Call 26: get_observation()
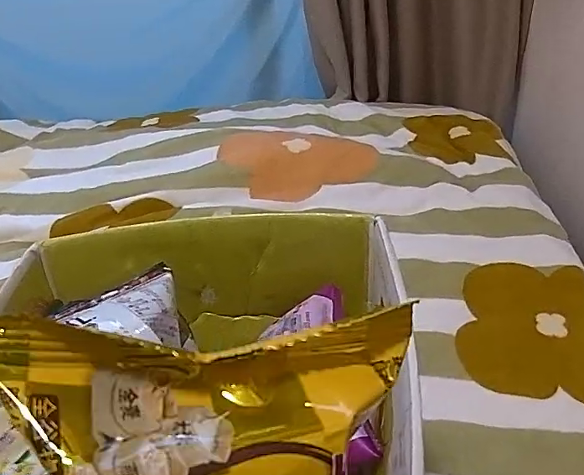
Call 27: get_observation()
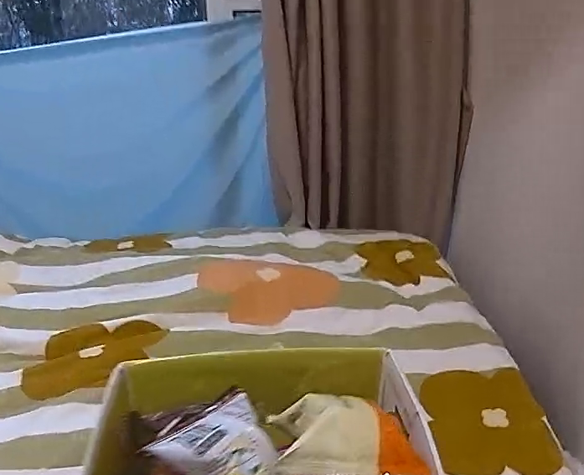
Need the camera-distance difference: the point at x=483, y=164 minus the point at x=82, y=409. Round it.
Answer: About 22 inches.
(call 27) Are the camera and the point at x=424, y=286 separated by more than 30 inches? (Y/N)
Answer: Y.
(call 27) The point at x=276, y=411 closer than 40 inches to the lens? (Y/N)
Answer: Y.
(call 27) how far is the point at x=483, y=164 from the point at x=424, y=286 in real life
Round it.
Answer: About 17 inches.
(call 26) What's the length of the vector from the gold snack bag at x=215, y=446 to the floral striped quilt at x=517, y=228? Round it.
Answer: About 34 inches.
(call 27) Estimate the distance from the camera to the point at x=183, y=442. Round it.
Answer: About 12 inches.
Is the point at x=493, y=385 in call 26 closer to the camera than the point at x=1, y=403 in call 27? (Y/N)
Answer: Y.
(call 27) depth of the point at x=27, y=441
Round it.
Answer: About 28 inches.
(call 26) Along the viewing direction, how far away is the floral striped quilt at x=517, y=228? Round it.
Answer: About 33 inches.
